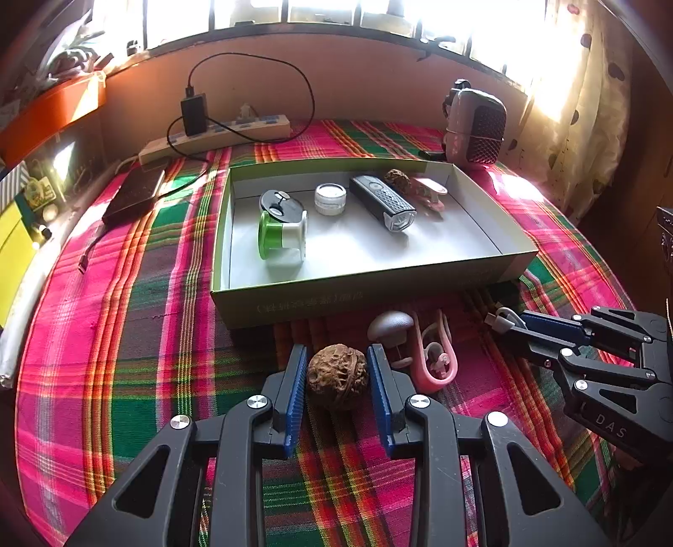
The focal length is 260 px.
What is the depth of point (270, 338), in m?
0.143
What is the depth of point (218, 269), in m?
0.136
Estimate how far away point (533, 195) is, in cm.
33.7
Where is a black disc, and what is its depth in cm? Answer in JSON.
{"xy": [279, 202], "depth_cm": 19.2}
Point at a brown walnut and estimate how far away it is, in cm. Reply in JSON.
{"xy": [336, 375], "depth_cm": 10.1}
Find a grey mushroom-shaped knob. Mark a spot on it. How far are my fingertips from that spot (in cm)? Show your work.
Where the fingertips would meet: at (335, 353), depth ≈ 13.1 cm
Grey mushroom-shaped knob: at (389, 326), depth ≈ 12.8 cm
Forward = object depth − fingertip depth = 12.8 − 13.1 = -0.3 cm
Right of the fingertips ≈ 2.7 cm
Down from the fingertips ≈ -1.4 cm
Total distance = √(forward² + right² + down²) = √((-0.3)² + 2.7² + (-1.4)²) = 3.1 cm
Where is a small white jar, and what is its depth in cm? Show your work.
Location: (330, 197)
Opposite edges: (314, 199), (346, 199)
Size in the image = 346 − 314 = 32 px
Physical size ≈ 2.7 cm
Distance = focal length × physical size / size in the image = 260 × 2.7 / 32 = 21.9 cm
